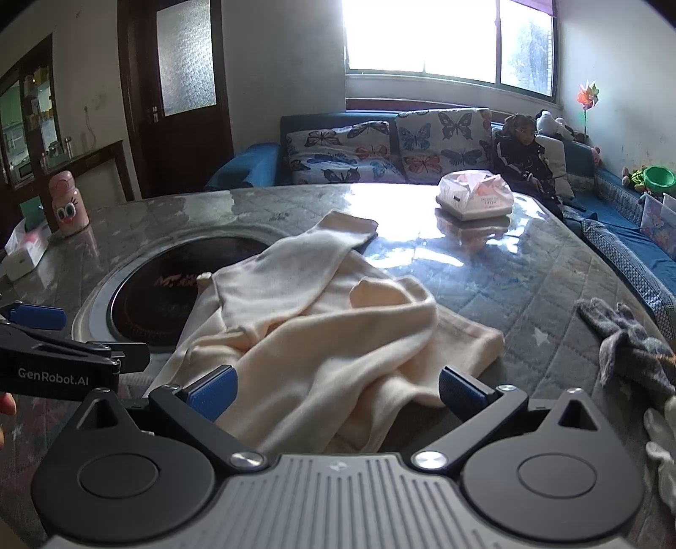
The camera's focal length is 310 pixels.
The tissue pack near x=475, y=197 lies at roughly 0.46 metres from the camera.
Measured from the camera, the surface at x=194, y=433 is 0.06 metres away.
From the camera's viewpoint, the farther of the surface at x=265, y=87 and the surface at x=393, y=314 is the surface at x=265, y=87.
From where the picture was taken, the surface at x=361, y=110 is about 1.78 metres away.
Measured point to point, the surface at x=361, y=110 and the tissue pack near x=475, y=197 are 1.67 metres apart.
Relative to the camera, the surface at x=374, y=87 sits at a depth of 2.15 metres.
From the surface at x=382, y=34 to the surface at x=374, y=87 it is 0.54 metres.
